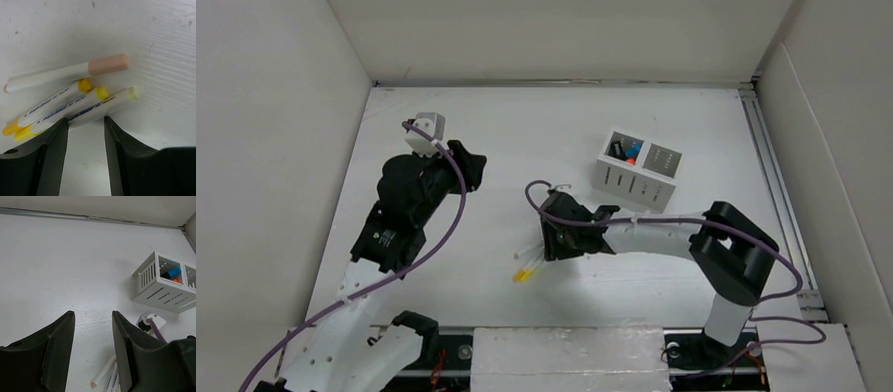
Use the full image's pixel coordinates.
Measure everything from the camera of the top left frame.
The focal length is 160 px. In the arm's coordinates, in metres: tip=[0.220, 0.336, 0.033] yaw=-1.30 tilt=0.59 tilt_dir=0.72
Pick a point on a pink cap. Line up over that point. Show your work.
Pink cap: pixel (108, 65)
Spot straight below the gripper: (86, 120)
Error right in the image ≈ 0.021 m
Error up in the image ≈ 0.052 m
Image right, in the arm's axes = (cos(yaw), sin(yaw)) = (cos(-1.30), sin(-1.30)) = (0.267, -0.964)
Image up, in the arm's axes = (-sin(yaw), cos(yaw)) = (0.964, 0.267)
Move = error right × image right + error up × image up = 0.021 × (0.267, -0.964) + 0.052 × (0.964, 0.267) = (0.056, -0.006) m
New position = tip + move = (0.220, 0.336) + (0.056, -0.006) = (0.276, 0.330) m
Distance to move = √(0.056² + (-0.006)²) = 0.056 m
Already lined up (within 0.02 m)? 0.056 ≥ 0.02, so no
